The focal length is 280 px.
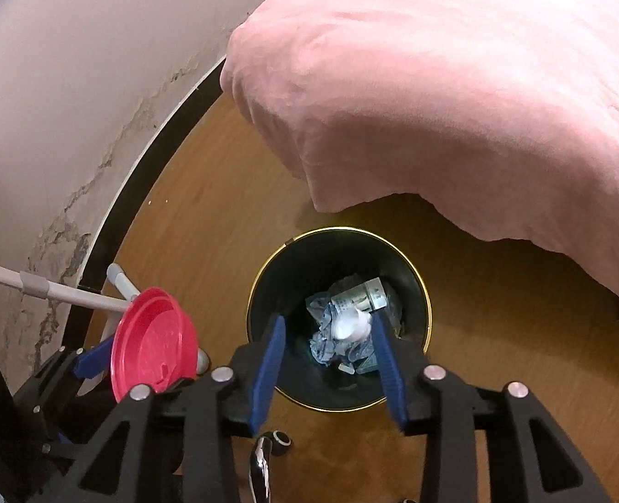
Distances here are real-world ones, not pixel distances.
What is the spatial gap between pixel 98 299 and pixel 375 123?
699 mm

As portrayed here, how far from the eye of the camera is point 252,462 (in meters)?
0.450

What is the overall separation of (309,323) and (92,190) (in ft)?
2.643

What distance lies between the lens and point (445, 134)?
21.2 cm

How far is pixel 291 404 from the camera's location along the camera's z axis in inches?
21.93

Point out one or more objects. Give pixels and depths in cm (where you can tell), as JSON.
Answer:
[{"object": "dark skirting board", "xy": [162, 150], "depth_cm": 86.5}, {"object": "white bottle cap", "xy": [351, 326]}, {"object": "pink cover", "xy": [489, 90], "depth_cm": 17.9}]

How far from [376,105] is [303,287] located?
13.83 inches

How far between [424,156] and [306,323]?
395 millimetres

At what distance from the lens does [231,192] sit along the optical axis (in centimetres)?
75.3

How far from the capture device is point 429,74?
201 millimetres

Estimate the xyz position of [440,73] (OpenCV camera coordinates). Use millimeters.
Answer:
(115, -163, 197)

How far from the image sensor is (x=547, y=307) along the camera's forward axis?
0.449m

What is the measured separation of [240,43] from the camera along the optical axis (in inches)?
12.52

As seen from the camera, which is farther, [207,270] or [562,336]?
[207,270]

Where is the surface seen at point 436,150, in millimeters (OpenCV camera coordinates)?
(120, -97, 238)

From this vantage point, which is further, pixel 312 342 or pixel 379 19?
pixel 312 342

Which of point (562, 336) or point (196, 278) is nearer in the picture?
point (562, 336)

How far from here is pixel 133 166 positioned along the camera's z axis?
0.805 m
